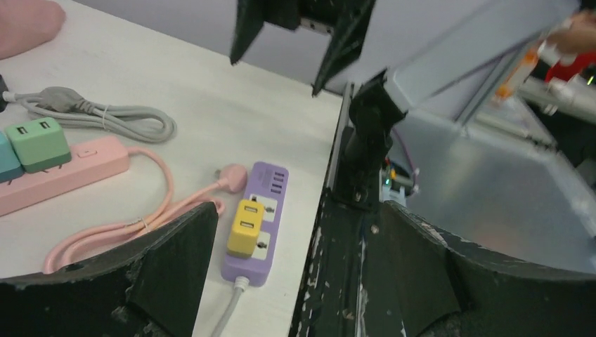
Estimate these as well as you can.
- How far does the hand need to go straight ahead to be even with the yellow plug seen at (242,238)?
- 48 millimeters
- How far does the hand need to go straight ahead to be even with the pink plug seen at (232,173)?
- 159 millimeters
